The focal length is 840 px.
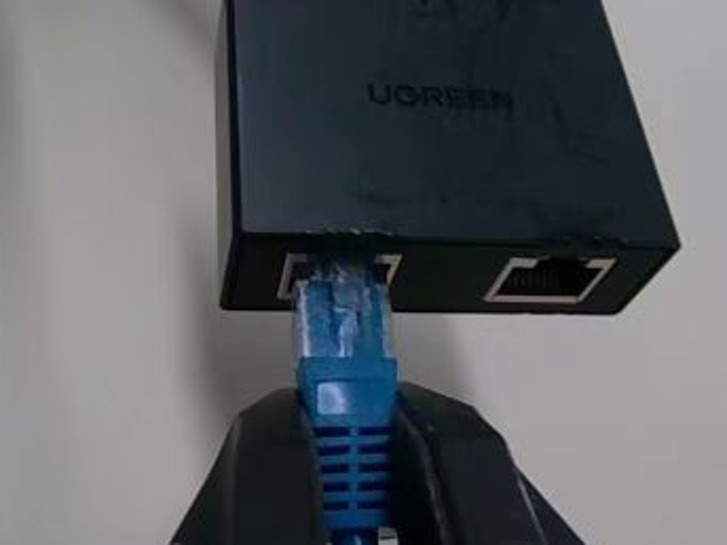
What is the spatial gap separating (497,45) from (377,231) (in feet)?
0.120

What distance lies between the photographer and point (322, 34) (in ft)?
0.366

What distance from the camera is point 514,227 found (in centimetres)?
10.1

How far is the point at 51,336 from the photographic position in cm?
13.7

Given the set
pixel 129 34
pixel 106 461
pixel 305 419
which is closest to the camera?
pixel 305 419

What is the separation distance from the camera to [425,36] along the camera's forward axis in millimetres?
115

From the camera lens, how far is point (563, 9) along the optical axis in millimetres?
123

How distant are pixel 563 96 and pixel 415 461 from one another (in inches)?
2.27

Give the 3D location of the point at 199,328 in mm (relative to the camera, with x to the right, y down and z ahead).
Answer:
(-30, 10, 152)

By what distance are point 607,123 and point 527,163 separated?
0.015 meters

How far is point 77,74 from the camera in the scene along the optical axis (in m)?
0.173

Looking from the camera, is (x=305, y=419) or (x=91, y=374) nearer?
(x=305, y=419)

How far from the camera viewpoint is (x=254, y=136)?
10.1 cm

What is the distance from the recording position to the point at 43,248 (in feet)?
0.479

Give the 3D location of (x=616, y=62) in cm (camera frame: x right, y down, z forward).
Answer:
(3.4, -2.8, 12.1)

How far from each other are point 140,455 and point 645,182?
0.281 feet

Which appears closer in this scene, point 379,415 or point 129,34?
point 379,415

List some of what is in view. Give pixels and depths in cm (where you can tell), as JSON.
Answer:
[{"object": "small black box", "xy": [438, 127], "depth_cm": 10.7}, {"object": "blue Ethernet cable", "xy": [353, 436]}]
